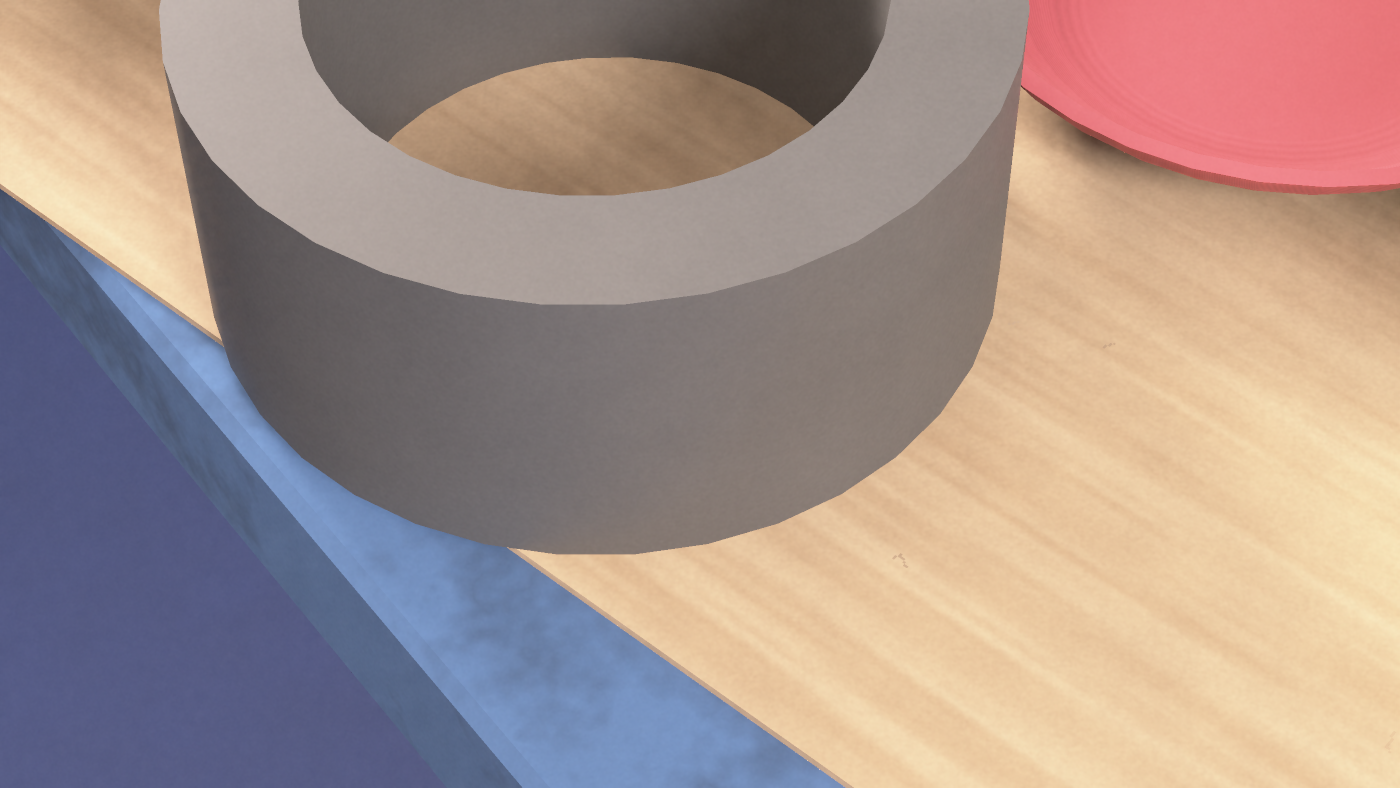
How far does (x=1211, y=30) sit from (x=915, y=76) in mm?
87

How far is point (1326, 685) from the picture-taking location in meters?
0.350

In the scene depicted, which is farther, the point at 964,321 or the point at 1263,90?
the point at 1263,90

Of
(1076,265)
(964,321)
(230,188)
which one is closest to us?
(230,188)

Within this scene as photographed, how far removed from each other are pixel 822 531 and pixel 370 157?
76 mm

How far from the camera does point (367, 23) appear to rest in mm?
393

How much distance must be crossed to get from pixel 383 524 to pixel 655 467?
0.133 feet

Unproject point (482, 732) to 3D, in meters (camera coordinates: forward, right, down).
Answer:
(0.349, -0.027, 0.042)

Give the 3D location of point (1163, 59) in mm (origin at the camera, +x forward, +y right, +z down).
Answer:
(418, 69, -49)

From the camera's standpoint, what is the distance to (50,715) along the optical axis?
1.389m

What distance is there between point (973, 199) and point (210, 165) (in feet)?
0.309

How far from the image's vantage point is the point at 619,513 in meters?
0.357

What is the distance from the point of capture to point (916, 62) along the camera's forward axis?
1.159 ft

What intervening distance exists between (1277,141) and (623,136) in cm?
9.5

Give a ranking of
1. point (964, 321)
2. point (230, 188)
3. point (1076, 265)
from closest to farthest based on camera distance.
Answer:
point (230, 188), point (964, 321), point (1076, 265)

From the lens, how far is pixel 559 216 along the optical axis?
0.336 meters

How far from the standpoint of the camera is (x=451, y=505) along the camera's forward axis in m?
0.361

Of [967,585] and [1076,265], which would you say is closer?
[967,585]

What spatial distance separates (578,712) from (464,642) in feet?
0.059

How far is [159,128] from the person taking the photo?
16.32 inches

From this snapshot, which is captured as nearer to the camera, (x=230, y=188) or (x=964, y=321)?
(x=230, y=188)

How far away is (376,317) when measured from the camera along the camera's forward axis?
1.108 feet

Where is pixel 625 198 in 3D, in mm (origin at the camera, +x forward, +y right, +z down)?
(338, -9, -23)
